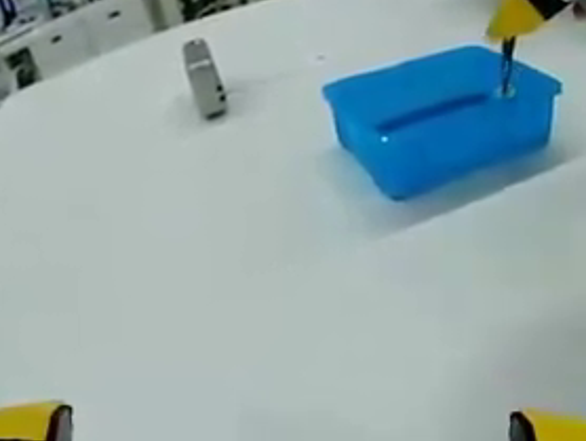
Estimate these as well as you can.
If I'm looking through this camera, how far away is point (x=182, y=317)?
Its depth is about 0.265 m.
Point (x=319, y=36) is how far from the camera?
About 0.652 m from the camera.
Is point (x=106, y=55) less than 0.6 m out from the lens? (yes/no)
no
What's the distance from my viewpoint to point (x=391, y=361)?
Depth: 0.212 m.
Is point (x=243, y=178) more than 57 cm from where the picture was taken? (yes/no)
no
